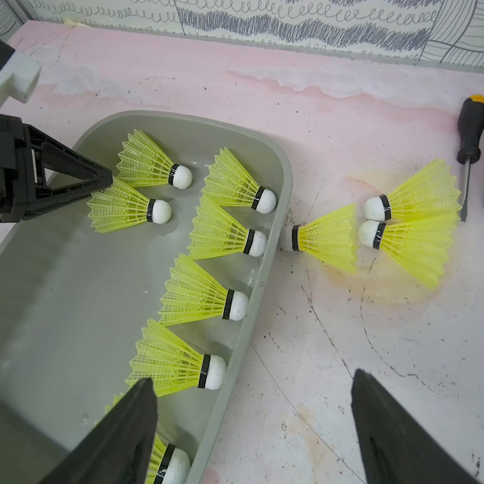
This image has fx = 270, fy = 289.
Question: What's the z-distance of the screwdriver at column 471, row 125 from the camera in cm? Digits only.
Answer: 30.9

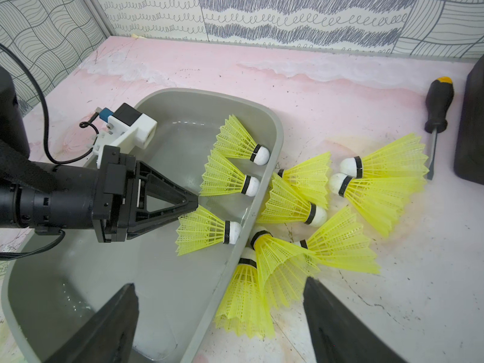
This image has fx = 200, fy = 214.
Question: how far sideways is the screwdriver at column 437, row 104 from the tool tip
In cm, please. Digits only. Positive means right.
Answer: 29.5

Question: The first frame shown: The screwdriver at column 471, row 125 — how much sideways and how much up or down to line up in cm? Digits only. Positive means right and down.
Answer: (24.9, -5.6)

